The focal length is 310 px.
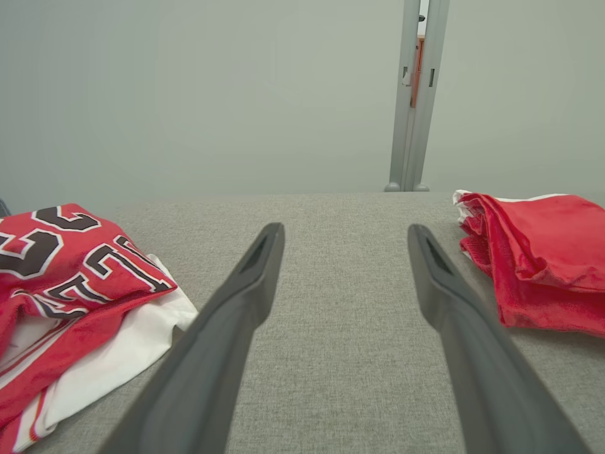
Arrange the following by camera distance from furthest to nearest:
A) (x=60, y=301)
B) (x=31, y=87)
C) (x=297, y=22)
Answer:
(x=31, y=87), (x=297, y=22), (x=60, y=301)

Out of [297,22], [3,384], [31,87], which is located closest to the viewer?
[3,384]

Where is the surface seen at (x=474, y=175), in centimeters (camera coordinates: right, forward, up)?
(41.4, 69.3, 12.4)

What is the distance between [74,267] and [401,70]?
0.62m

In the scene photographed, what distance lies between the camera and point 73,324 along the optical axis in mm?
232

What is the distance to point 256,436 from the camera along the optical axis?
0.18 meters

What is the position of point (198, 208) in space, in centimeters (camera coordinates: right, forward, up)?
(-13.5, 42.0, 2.5)

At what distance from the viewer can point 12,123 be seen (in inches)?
28.04

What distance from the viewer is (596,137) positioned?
0.61m

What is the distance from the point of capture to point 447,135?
2.129 feet

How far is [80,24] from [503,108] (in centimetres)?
86.9

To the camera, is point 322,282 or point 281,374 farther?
point 322,282

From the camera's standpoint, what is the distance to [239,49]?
1.986 feet

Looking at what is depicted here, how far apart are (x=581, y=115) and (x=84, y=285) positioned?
0.90m

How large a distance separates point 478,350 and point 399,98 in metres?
0.66

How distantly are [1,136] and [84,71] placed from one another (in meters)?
0.28

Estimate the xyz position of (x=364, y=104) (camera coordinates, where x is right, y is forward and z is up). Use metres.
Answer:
(0.134, 0.642, 0.263)

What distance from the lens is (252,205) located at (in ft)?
1.35

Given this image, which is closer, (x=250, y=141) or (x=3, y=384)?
(x=3, y=384)

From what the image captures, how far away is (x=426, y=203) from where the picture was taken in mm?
389

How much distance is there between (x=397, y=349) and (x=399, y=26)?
600 millimetres

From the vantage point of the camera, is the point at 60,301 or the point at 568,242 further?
the point at 60,301

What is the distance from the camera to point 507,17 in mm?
518
